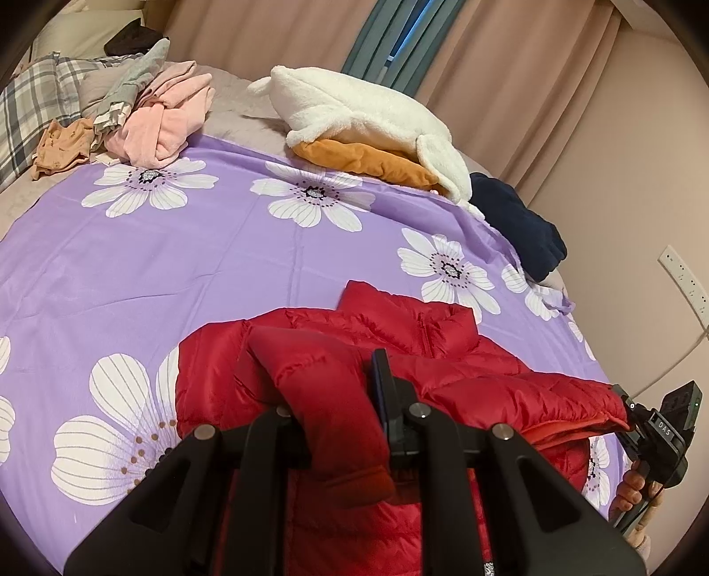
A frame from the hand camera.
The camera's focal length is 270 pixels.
Tell me how far into the scene pixel (151, 165) sits, measured from the camera. -> 36.5 centimetres
Tell me how far into the scene pixel (539, 307) sits, measured from the camera. -> 56.3 centimetres
Tell me how far into the scene pixel (145, 208) sits, measured from the camera. -> 30.6 centimetres
Tell me how far into the scene pixel (408, 270) sits, measured from the camera. -> 44.8 centimetres
Tell me how far into the scene pixel (365, 303) sits, measured from the camera. -> 29.4 centimetres
Tell me how far into the scene pixel (404, 229) sits, measured from the camera. -> 54.5 centimetres
Measure how far pixel (151, 165) and pixel (539, 307) are from each other. -> 89.8 centimetres
I need to know if pixel (250, 192) is closer than 59 centimetres to the camera. Answer yes or no. -> yes
